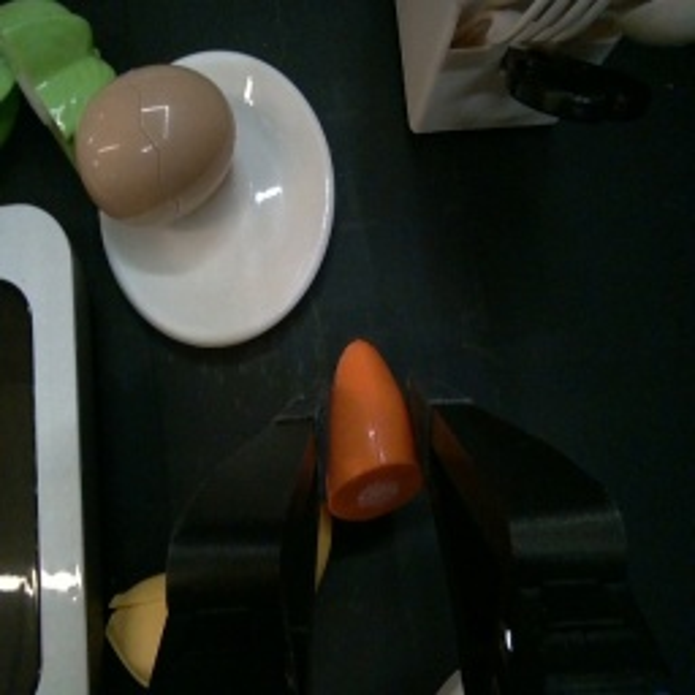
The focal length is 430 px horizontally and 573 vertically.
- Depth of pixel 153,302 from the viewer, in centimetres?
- 18.2 cm or so.
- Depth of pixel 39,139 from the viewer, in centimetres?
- 19.7 cm from the camera.
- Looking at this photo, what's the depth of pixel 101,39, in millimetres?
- Pixel 101,39 sits about 208 mm away.
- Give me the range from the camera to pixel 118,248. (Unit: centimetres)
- Its depth is about 18.3 cm.
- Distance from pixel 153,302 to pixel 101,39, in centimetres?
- About 10.9 cm apart.
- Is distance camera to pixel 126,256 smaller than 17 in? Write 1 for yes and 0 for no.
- 1
